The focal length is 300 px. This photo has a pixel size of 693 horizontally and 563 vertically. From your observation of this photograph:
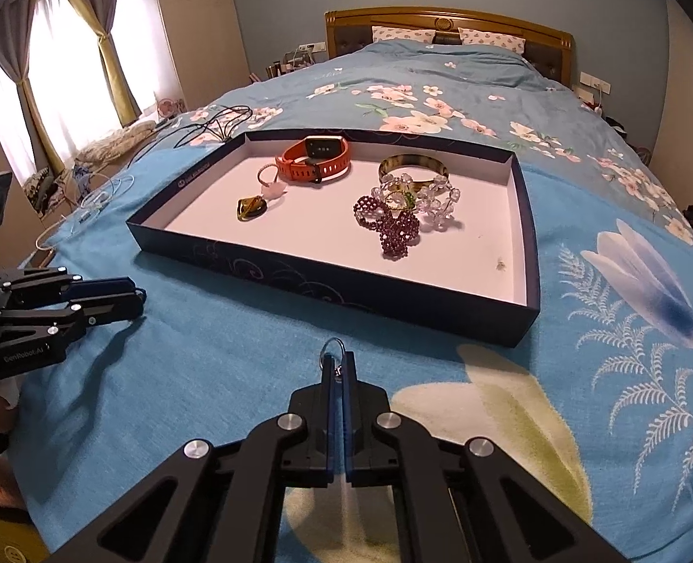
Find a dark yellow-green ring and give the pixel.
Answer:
(251, 208)

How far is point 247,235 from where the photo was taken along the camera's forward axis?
21.5cm

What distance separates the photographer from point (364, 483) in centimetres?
6.4

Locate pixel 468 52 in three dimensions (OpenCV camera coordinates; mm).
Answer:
(733, -1359, 1267)

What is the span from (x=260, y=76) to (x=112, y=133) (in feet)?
4.881

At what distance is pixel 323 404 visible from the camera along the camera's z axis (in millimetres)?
85

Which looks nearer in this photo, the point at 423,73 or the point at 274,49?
the point at 423,73

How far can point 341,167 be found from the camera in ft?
0.846

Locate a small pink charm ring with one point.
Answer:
(271,185)

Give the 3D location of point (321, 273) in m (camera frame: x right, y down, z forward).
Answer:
(-0.012, -0.004, 0.147)

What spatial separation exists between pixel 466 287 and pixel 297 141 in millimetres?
240

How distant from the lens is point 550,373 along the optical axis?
120 mm

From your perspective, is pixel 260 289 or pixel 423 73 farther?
pixel 423 73

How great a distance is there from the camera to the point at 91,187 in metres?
1.397

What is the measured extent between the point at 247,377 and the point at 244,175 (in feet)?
0.751

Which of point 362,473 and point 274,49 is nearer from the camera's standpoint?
point 362,473

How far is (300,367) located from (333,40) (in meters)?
2.500

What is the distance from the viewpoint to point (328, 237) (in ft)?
0.666

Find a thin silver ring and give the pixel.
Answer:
(334,354)

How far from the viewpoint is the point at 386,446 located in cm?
7.0
